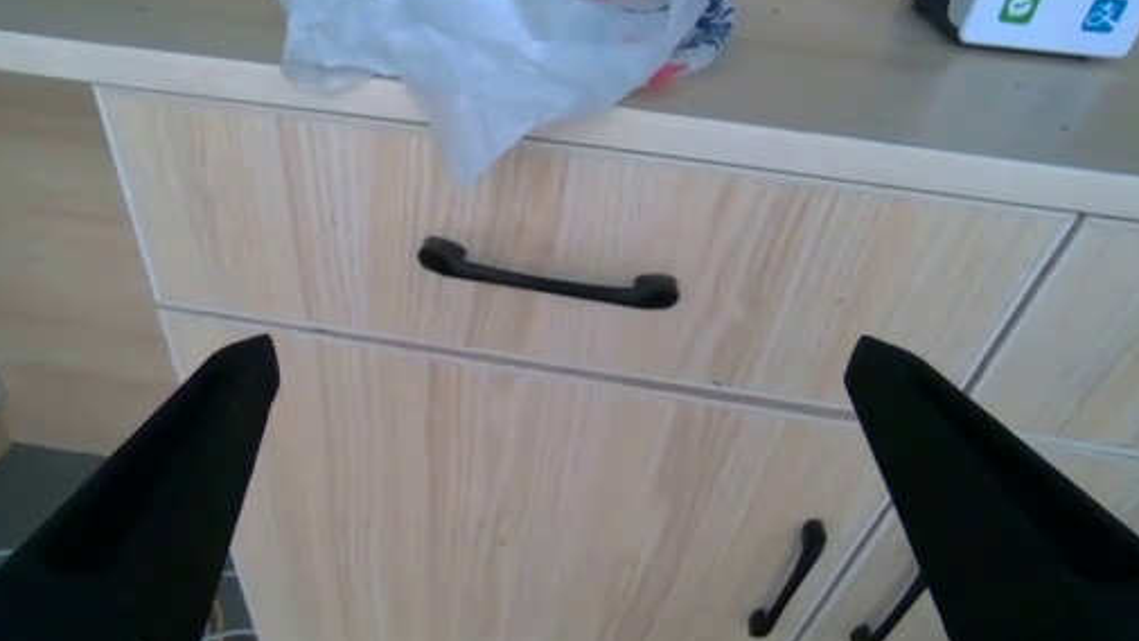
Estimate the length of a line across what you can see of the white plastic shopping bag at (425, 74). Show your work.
Real size: about 16.6 cm
Endpoints: (285, 74), (680, 74)
Size in the image = 680 - 285 = 395 px
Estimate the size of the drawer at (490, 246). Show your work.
Real size: about 43.2 cm
Endpoints: (129, 196), (1004, 317)
Size in the image = sqrt((1004 - 129)^2 + (317 - 196)^2) = 883 px
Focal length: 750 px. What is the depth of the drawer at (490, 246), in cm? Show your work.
Depth = focal length * real size / size in the image = 750 * 43.2 / 883 = 36.7 cm
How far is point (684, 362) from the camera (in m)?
0.40
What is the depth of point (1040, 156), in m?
0.31
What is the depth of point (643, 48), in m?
0.30
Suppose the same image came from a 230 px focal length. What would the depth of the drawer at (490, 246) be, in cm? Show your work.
Depth = focal length * real size / size in the image = 230 * 43.2 / 883 = 11.3 cm
